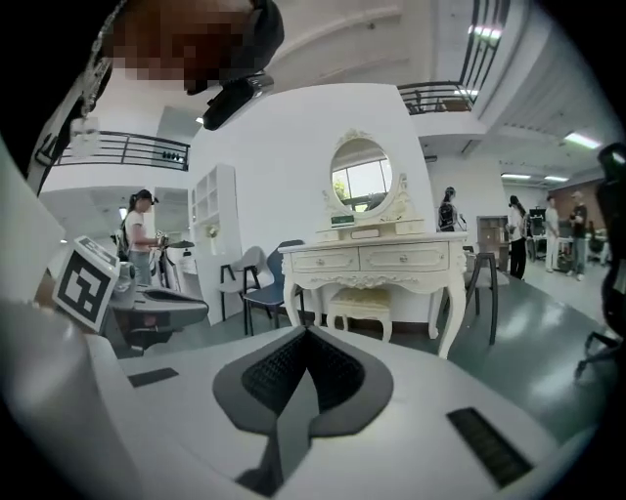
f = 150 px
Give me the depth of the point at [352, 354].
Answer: 6.9 centimeters, roughly.
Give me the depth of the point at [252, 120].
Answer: 176.9 centimeters, roughly.
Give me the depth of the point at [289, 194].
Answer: 161.2 centimeters, roughly.
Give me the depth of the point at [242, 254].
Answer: 216.1 centimeters, roughly.
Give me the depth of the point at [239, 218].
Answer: 212.1 centimeters, roughly.
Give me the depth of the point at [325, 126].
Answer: 128.3 centimeters, roughly.
